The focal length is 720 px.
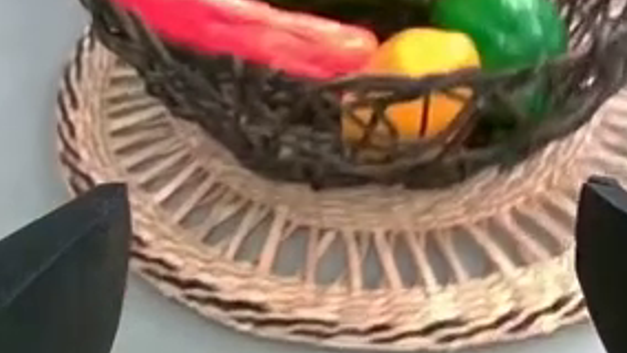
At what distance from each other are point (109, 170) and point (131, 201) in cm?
2.6

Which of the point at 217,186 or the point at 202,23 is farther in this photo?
the point at 217,186

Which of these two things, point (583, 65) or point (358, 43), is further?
point (358, 43)

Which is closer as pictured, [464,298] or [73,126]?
[464,298]

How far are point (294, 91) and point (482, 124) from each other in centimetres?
7.8

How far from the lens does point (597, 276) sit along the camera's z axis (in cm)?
10.1

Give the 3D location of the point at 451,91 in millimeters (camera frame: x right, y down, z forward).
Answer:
(48, -30, 249)

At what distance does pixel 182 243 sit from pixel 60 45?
19.0 cm

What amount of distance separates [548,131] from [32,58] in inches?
12.41

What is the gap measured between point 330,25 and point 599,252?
0.258 meters

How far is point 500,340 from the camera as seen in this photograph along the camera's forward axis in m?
0.296

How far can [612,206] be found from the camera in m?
0.096

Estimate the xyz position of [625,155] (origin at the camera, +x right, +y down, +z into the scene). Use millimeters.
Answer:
(156, -11, 361)

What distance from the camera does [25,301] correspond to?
73mm

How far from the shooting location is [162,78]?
28.9cm

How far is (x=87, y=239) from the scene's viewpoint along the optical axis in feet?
0.286

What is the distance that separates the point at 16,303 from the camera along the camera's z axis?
71 mm

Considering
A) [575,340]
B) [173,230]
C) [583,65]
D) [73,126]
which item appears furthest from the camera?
[73,126]

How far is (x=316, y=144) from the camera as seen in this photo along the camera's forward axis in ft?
0.922

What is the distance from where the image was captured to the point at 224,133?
0.312m

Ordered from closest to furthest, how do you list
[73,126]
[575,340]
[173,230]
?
[575,340] → [173,230] → [73,126]

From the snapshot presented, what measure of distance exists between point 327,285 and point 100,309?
231mm

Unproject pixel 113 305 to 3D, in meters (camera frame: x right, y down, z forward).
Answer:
(-0.027, 0.017, 0.100)
